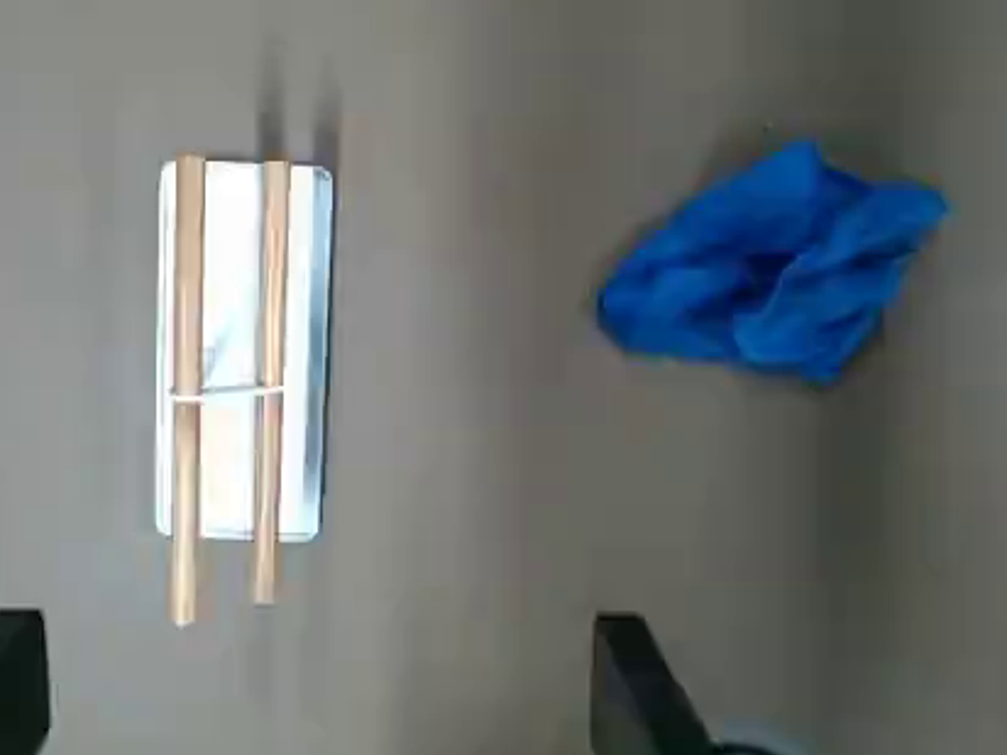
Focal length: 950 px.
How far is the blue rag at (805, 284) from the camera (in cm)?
61.2
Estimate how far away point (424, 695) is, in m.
0.639
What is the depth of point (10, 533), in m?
0.617
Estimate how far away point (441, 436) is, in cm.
61.7
